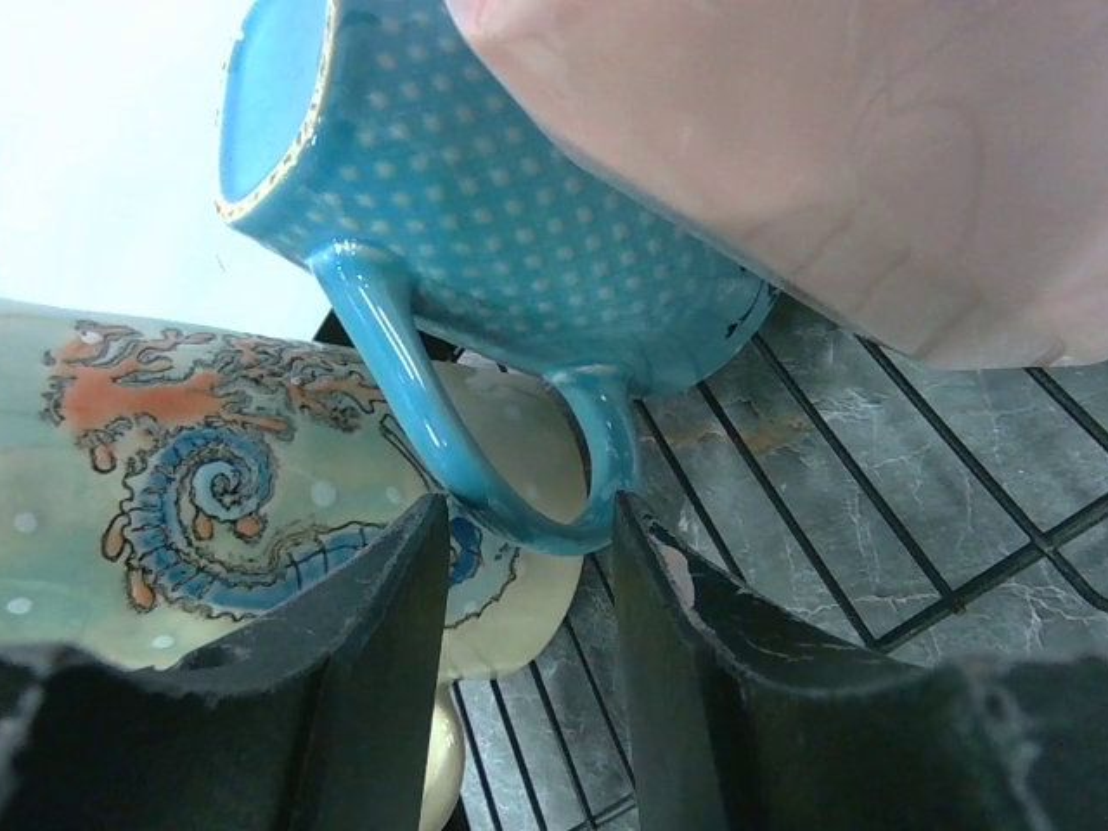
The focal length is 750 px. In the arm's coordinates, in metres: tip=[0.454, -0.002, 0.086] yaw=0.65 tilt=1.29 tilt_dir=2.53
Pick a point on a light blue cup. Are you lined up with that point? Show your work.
Light blue cup: pixel (392, 177)
Where the gripper would land if lowered vertically: (728, 538)
Offset right in the image ≈ 0.026 m (measured parallel to the ground, though from here the point appears left of the landing spot)
Offset up in the image ≈ 0.041 m
Image right, in the arm's axes = (cos(yaw), sin(yaw)) = (cos(0.65), sin(0.65)) = (0.796, 0.605)
Image up, in the arm's axes = (-sin(yaw), cos(yaw)) = (-0.605, 0.796)
Move = offset right × image right + offset up × image up = 0.026 × (0.796, 0.605) + 0.041 × (-0.605, 0.796) = (-0.004, 0.048) m
Target = tip + move = (0.454, -0.002) + (-0.004, 0.048) = (0.450, 0.046) m
Distance to move = √((-0.004)² + 0.048²) = 0.048 m
Lined up (within 0.02 m)? 0.048 ≥ 0.02, so no
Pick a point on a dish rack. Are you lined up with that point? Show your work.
Dish rack: pixel (1010, 509)
Where the gripper would land if lowered vertically: (728, 538)
Offset right in the image ≈ 0.066 m
Offset up in the image ≈ -0.001 m
Image right, in the arm's axes = (cos(yaw), sin(yaw)) = (cos(0.65), sin(0.65)) = (0.796, 0.605)
Image up, in the arm's axes = (-sin(yaw), cos(yaw)) = (-0.605, 0.796)
Move = offset right × image right + offset up × image up = 0.066 × (0.796, 0.605) + (-0.001) × (-0.605, 0.796) = (0.053, 0.039) m
Target = tip + move = (0.454, -0.002) + (0.053, 0.039) = (0.507, 0.037) m
Distance to move = √(0.053² + 0.039²) = 0.066 m
Lined up (within 0.02 m)? 0.066 ≥ 0.02, so no
